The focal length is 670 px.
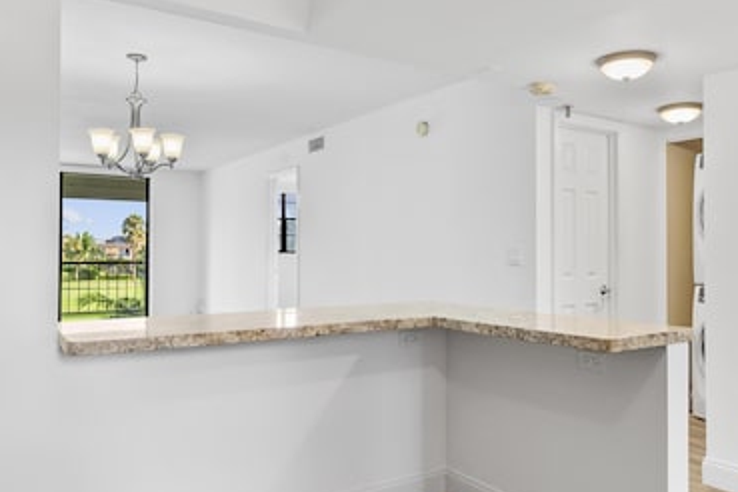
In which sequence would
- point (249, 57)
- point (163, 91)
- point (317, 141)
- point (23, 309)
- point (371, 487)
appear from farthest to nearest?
point (317, 141) > point (163, 91) > point (249, 57) > point (371, 487) > point (23, 309)

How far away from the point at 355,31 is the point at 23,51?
4.39ft

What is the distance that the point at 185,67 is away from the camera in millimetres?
4431

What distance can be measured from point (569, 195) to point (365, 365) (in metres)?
2.33

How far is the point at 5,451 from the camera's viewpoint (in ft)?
7.47

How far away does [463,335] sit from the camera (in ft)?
10.7

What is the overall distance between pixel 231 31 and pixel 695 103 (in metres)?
3.06

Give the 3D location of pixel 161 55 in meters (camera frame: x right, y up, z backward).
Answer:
(-1.30, 1.20, -4.17)

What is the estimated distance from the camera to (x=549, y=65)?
3547mm

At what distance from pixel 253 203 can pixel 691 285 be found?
4.94 m

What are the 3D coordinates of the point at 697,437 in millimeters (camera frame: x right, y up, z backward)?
(2195, -1267, -4563)

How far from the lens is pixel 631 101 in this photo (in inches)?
174

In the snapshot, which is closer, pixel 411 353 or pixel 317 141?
pixel 411 353

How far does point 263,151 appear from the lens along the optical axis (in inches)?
313

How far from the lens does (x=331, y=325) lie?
8.82 feet

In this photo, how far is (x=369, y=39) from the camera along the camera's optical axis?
10.0 ft

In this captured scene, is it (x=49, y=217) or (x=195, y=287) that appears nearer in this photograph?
(x=49, y=217)

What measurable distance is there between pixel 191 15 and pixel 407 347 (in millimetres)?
1770

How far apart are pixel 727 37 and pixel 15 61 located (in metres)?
3.01

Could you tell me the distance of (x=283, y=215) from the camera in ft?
25.8

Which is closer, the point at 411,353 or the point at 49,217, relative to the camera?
the point at 49,217

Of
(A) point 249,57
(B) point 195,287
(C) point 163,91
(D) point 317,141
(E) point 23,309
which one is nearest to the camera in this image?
(E) point 23,309

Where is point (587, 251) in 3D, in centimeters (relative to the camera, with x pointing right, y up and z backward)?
(158, -3, -486)
